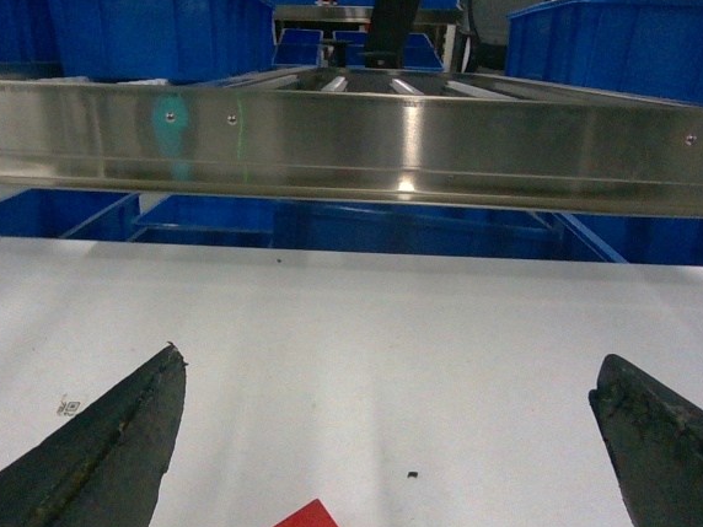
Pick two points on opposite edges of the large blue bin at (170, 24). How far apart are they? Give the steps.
Physical size ≈ 46.8 cm
Opposite edges: (55, 22), (272, 26)
Size in the image = √((272 − 55)² + (26 − 22)²) = 217 px
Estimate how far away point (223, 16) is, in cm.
87.9
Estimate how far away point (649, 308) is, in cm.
47.3
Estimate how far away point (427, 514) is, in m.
0.287
